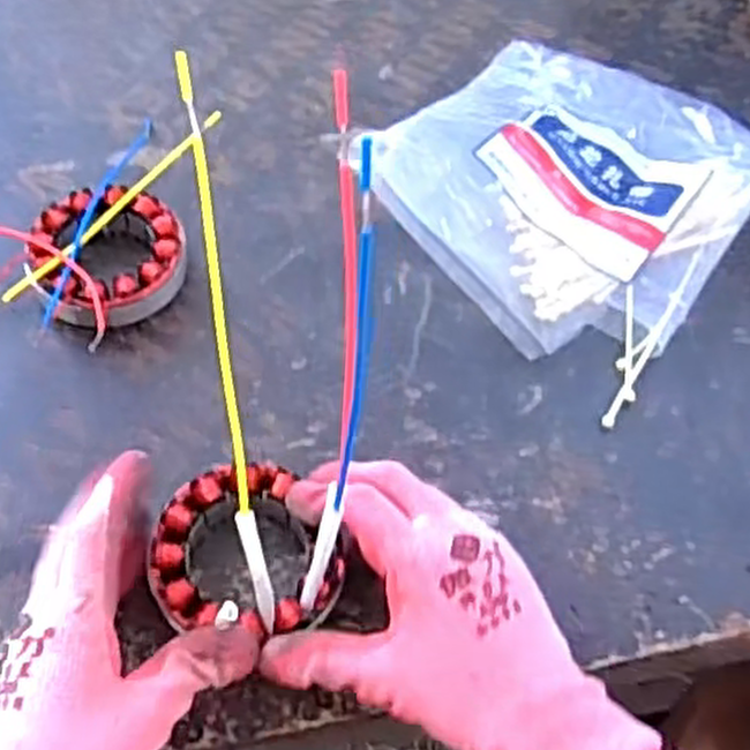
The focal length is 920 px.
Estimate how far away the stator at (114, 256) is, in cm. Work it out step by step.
Endpoints: (23, 271), (187, 270)
Real span ~ 9.3 cm
Span in pixels = sqrt((187 - 23)**2 + (271 - 270)**2) = 164 px
Depth = focal length * real span / span in pixels = 920 * 9.3 / 164 = 52.2 cm
